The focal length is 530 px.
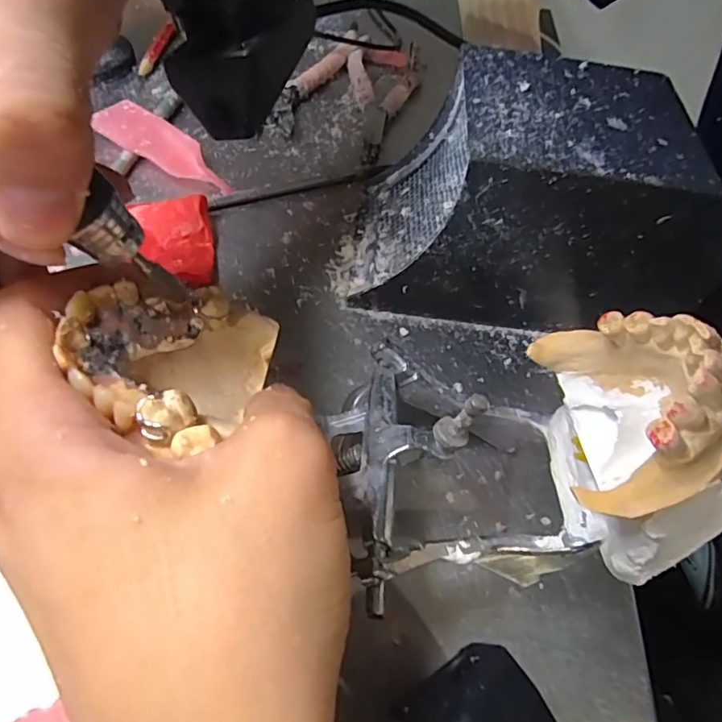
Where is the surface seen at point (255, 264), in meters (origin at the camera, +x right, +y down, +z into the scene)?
(-0.051, -0.046, 0.255)

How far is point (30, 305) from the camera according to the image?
12.7 centimetres

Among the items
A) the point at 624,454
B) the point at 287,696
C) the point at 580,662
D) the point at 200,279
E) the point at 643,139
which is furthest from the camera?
the point at 200,279

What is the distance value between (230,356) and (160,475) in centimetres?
5.9

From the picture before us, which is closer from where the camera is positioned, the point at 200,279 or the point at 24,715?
the point at 24,715

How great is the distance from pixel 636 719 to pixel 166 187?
11.79 inches

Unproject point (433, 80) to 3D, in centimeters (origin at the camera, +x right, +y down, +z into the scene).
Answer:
(5.2, -20.0, 37.8)

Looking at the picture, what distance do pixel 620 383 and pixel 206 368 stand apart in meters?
0.124

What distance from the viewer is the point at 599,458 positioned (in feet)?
0.501

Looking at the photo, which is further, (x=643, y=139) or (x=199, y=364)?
(x=643, y=139)

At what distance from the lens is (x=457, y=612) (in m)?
0.179

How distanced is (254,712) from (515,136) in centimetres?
18.3

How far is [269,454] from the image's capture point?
4.30 inches

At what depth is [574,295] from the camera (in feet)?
0.751

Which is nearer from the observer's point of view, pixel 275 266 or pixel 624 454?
pixel 624 454

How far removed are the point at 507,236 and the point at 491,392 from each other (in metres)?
0.066

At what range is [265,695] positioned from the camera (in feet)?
0.289

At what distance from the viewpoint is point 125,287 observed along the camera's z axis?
0.143 meters

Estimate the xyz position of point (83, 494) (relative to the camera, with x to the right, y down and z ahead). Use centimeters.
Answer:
(-5.3, 2.5, 10.1)

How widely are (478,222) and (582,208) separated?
3.7 centimetres

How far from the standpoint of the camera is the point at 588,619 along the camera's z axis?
0.597 feet

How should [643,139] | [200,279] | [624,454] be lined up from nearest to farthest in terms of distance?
[624,454], [643,139], [200,279]

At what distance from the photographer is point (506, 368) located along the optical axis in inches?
9.33
